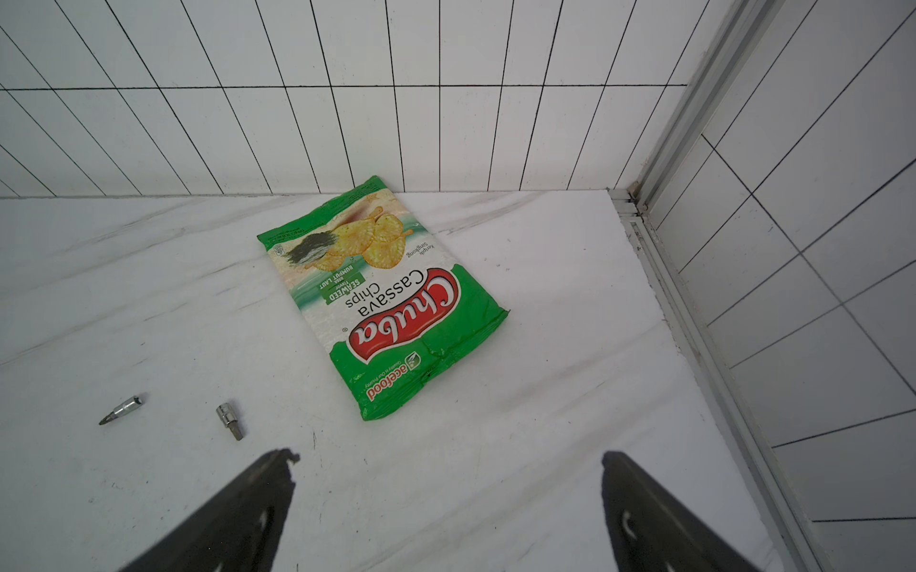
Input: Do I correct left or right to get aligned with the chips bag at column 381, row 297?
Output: Confirmed: left.
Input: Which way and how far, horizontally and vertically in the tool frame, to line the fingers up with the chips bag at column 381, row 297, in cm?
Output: You'd move 7.8cm left and 8.8cm down.
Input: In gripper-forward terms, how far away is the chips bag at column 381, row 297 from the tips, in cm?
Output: Looks like 26.1cm.
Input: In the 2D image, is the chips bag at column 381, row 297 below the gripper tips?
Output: No.
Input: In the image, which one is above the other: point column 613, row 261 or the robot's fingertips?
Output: In the image, point column 613, row 261 is above the robot's fingertips.
